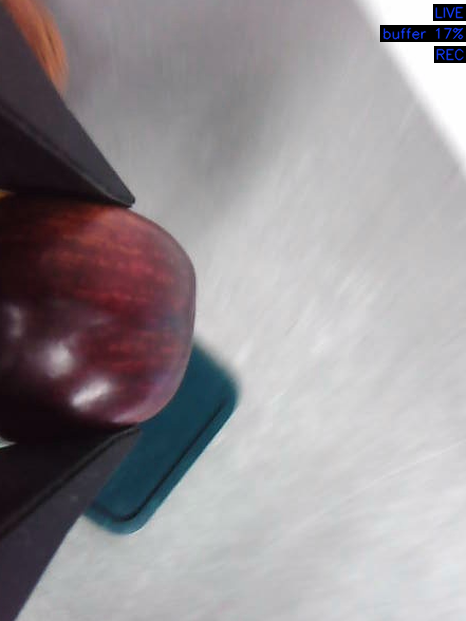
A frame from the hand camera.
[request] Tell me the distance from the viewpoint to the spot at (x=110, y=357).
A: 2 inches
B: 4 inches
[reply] B: 4 inches
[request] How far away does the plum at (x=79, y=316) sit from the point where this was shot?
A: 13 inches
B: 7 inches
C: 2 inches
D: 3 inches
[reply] D: 3 inches
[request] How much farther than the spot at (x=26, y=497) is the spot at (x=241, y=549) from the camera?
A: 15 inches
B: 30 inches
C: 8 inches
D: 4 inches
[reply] A: 15 inches
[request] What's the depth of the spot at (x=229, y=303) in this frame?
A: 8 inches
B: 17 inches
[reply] B: 17 inches
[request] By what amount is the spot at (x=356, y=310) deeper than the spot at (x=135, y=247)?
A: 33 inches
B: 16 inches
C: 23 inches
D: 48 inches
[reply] B: 16 inches
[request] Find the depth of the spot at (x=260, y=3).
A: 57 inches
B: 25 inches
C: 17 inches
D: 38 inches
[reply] C: 17 inches
